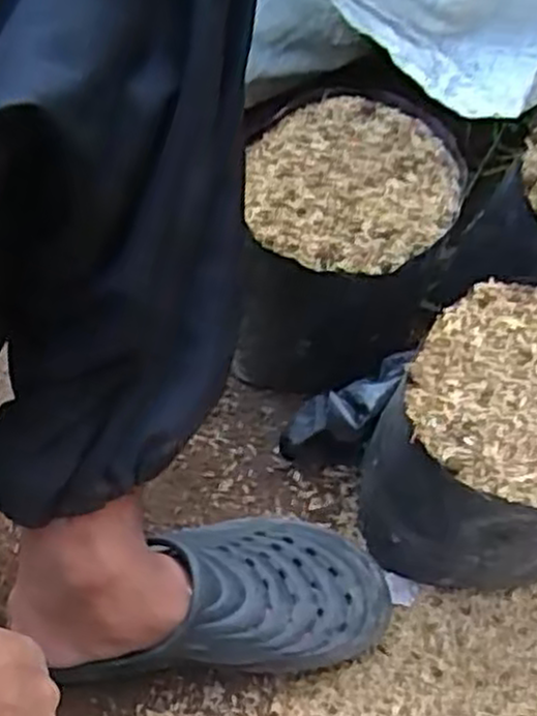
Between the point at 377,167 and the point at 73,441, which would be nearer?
the point at 73,441

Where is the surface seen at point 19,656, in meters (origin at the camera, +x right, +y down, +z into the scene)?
(-0.113, 0.134, 0.335)

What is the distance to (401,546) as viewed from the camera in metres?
0.594

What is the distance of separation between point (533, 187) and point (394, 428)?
0.692 feet

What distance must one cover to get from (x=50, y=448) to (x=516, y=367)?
0.951 feet

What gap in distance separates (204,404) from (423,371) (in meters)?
0.145

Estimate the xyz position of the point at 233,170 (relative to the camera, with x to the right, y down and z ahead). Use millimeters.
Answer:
(-20, -90, 433)

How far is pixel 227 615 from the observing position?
507mm

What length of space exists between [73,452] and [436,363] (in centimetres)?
23.6

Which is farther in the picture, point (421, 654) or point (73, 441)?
point (421, 654)

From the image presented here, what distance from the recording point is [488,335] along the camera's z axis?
54.3 cm

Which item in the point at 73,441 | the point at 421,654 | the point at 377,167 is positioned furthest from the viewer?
the point at 377,167

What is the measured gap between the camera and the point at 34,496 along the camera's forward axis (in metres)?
0.438

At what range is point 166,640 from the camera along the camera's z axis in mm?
492

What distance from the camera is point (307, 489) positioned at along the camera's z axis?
0.658 metres

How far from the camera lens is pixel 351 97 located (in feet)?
2.172

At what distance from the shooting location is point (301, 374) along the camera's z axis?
67.2 cm

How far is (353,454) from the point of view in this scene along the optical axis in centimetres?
65.9

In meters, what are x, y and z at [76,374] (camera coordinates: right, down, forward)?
(-0.099, 0.009, 0.409)

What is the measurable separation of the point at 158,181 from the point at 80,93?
0.059 meters

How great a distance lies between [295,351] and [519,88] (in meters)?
0.239

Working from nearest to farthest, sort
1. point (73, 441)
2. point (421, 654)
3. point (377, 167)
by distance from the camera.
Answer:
point (73, 441), point (421, 654), point (377, 167)
